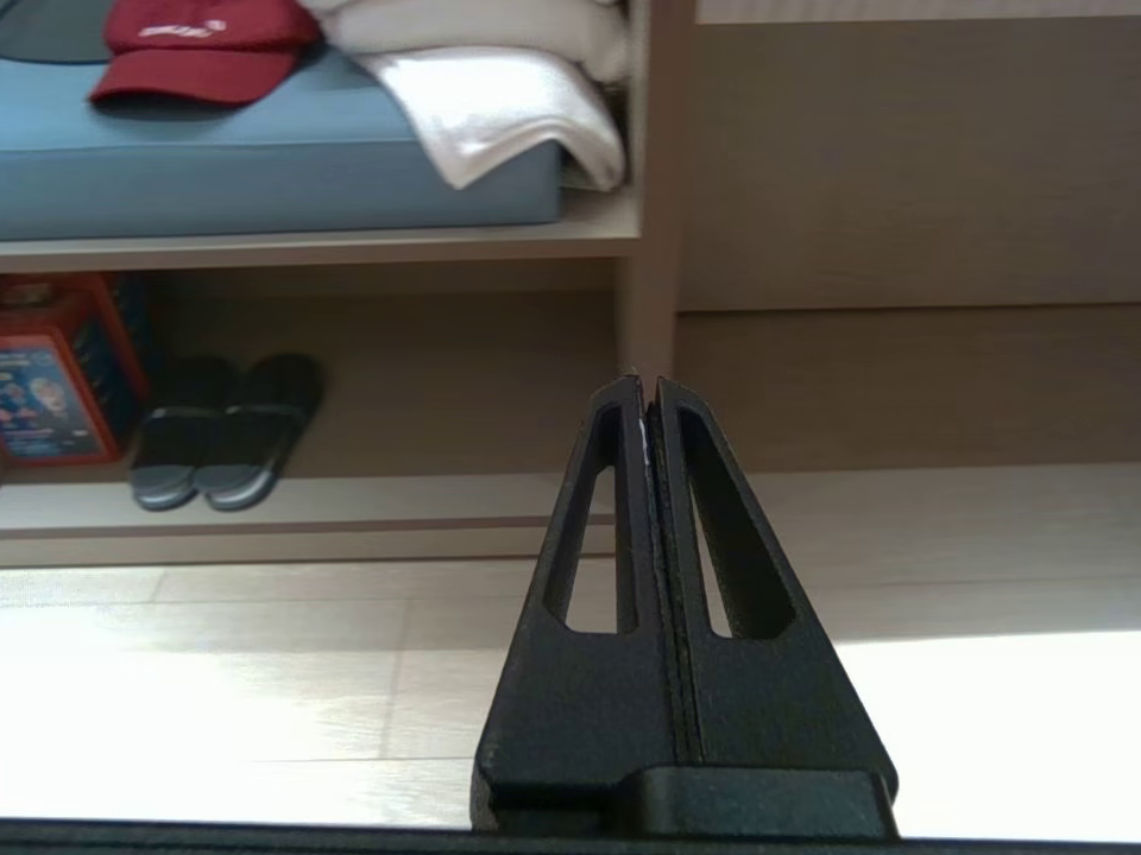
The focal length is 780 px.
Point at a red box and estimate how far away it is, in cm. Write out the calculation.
Location: (29, 352)
Endpoints: (7, 306), (83, 462)
Size in the image = sqrt((83 - 7)^2 + (462 - 306)^2) = 174 px
Physical size ≈ 20.3 cm
Distance from the camera = focal length * physical size / size in the image = 780 * 20.3 / 174 = 91.0 cm
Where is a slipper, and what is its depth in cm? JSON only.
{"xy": [276, 401], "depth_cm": 101.3}
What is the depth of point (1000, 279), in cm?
129.3
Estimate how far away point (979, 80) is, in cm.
109.1
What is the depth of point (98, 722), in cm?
80.0
